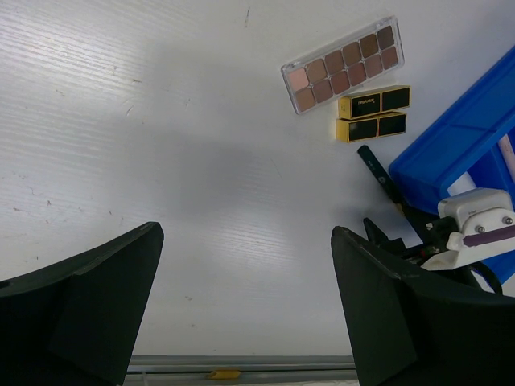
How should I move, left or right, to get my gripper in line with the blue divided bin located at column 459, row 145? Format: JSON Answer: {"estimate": "right"}
